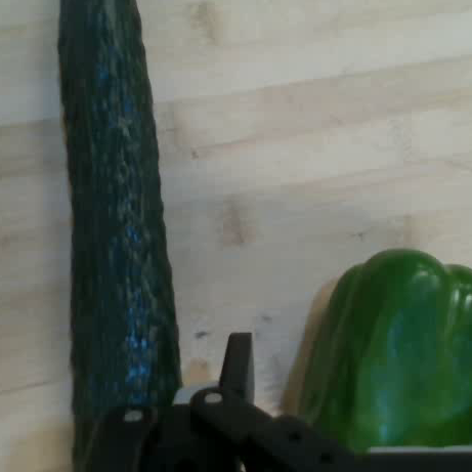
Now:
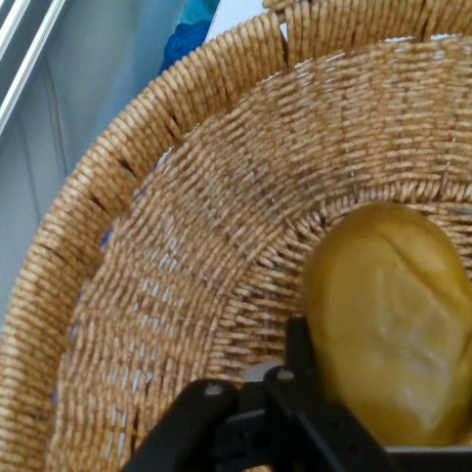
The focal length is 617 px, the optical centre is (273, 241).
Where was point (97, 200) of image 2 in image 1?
out of view
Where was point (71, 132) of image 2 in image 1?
out of view
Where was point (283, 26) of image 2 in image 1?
out of view
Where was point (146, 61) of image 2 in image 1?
out of view
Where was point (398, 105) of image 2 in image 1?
out of view
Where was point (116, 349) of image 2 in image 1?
out of view
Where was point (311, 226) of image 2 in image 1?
out of view
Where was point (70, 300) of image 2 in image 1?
out of view
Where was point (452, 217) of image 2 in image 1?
out of view
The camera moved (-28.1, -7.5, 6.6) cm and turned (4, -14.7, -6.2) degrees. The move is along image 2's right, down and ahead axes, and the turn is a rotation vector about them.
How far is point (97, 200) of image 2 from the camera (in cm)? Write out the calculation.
Match in image 1: out of view, so can't triangulate
Estimated depth ≈ 19.4 cm
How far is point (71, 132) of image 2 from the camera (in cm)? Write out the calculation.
Match in image 1: out of view, so can't triangulate
Estimated depth ≈ 51.0 cm
